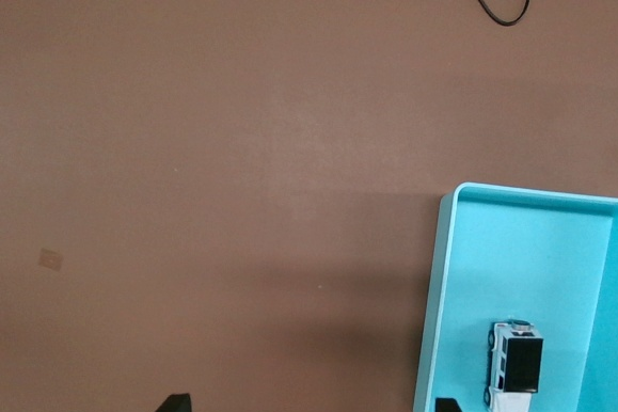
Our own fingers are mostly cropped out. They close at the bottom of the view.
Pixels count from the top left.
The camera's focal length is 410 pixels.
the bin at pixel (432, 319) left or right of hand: right
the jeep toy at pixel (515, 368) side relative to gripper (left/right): right
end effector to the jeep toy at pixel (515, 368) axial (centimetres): 32.1
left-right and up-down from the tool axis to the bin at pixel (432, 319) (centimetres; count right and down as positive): (11.5, 4.7)
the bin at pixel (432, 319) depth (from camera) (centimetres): 47.3
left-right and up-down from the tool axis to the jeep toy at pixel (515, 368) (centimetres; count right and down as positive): (22.1, 11.3)
